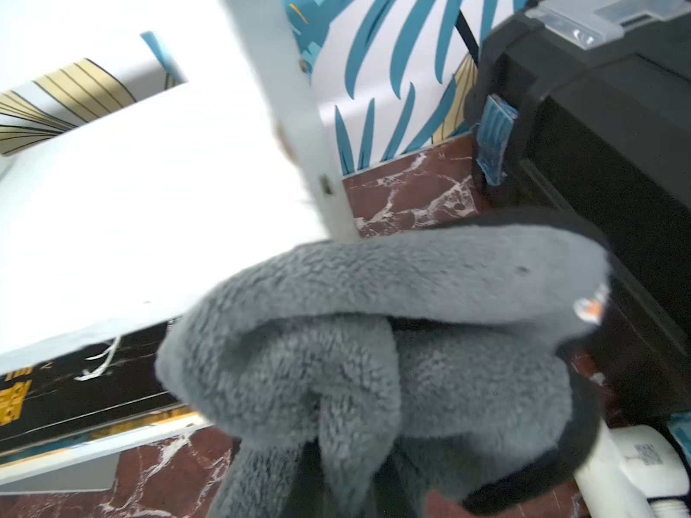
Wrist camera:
Which is nearest the camera out of point (647,437) and point (34,185)?
A. point (34,185)
B. point (647,437)
=> A
i need the depth for point (548,92)
A. 10.9 cm
B. 21.0 cm
C. 40.6 cm
=> B
What depth would a depth sensor at the camera report for point (100,266)?
A. 9.7 cm
B. 4.8 cm
=> A
